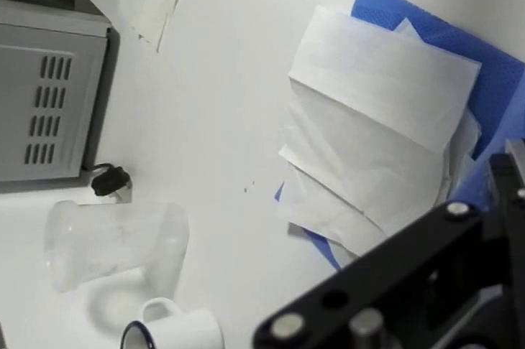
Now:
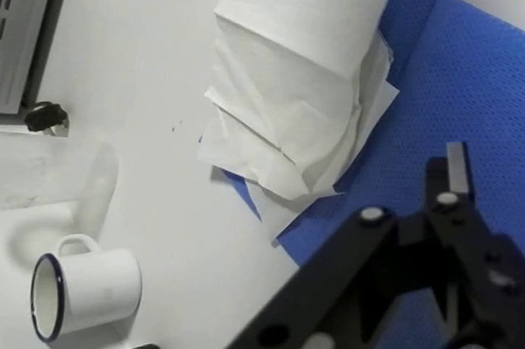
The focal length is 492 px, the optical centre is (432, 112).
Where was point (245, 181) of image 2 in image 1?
[328, 241]
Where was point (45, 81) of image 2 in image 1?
[103, 143]
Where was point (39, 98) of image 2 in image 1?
[98, 160]
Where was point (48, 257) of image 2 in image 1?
[136, 324]
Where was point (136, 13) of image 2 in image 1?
[195, 76]
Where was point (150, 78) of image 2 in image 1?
[216, 140]
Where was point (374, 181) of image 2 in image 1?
hidden
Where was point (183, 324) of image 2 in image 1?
out of view
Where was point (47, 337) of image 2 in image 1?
out of view
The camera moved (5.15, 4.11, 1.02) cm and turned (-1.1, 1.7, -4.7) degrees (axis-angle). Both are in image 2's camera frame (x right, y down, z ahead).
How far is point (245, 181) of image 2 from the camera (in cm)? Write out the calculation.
Same point in image 1: (328, 241)
Lens distortion: small
With the camera's turn undone = (328, 241) rotated by (1.1, -1.7, 4.7) degrees = (303, 222)
Shift in x = 303 - 245 = 58 px
Pixels from centre = 303 - 432 = -129 px
Depth = (focal length · move right - pixels from centre · move ahead) / shift = (492 · 5.15 - (-129) · 1.02) / 58 = (2533.8 - (-131.58)) / 58 = 2665.38 / 58 = 46.0 cm
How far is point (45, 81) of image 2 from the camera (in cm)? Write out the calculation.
Same point in image 1: (103, 143)
Lens distortion: small
With the camera's turn undone = (103, 143) rotated by (1.1, -1.7, 4.7) degrees = (81, 106)
Shift in x = 81 - 45 = 36 px
Pixels from centre = 81 - 432 = -351 px
Depth = (focal length · move right - pixels from centre · move ahead) / shift = (492 · 5.15 - (-351) · 1.02) / 36 = (2533.8 - (-358.02)) / 36 = 2891.82 / 36 = 80.3 cm
